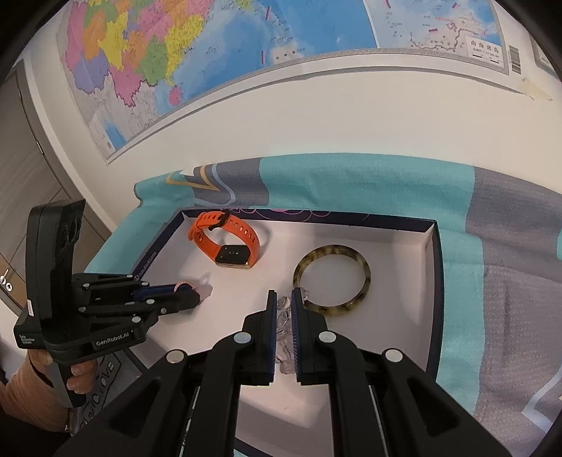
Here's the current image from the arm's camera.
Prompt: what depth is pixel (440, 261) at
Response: Close to 116 millimeters.

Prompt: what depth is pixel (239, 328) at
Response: Close to 165 millimeters.

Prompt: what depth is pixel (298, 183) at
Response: Close to 253 millimeters.

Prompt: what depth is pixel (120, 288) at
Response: Close to 157 millimeters.

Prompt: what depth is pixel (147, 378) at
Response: Close to 47 millimeters.

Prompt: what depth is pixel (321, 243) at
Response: Close to 195 millimeters.

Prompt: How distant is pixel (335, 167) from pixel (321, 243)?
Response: About 89 millimeters.

